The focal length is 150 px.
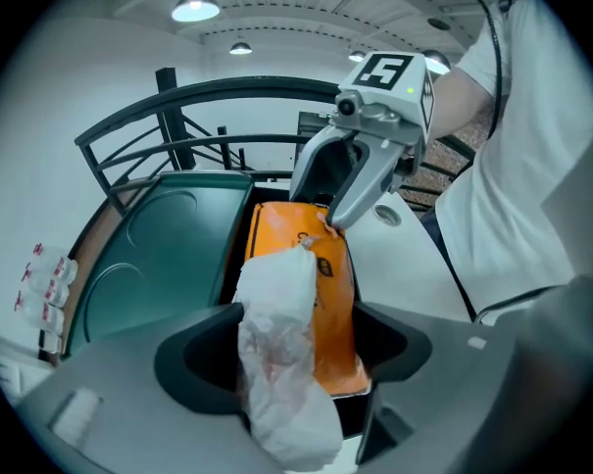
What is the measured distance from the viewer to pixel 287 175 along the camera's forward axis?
0.67 m

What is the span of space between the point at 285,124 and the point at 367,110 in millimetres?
4370

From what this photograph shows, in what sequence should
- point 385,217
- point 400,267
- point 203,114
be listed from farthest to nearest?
point 203,114
point 385,217
point 400,267

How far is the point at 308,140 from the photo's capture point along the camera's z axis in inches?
22.30

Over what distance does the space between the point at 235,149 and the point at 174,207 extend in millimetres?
4196

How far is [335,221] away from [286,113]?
4468 millimetres

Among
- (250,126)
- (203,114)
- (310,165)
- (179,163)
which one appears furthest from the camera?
(250,126)

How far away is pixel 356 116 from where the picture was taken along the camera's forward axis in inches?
4.70

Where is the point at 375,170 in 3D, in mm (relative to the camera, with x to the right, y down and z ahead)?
(68, -56, 111)

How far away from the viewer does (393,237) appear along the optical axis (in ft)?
0.76

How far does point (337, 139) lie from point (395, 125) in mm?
61

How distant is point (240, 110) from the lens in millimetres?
2717

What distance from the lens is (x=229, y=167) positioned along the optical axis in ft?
9.12

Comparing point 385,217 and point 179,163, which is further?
point 179,163

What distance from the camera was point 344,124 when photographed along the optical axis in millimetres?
138

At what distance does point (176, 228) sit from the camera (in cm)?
12.1

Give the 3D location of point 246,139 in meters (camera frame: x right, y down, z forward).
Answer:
(-0.206, -0.399, 0.520)

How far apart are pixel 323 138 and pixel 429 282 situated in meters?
0.26

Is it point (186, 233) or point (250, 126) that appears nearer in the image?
point (186, 233)

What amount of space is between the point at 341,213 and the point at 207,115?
13.787 ft

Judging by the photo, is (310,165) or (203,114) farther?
(203,114)

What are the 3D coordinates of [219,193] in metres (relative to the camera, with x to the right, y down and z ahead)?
(-0.088, -0.049, 0.152)

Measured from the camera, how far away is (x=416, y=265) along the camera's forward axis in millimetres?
200
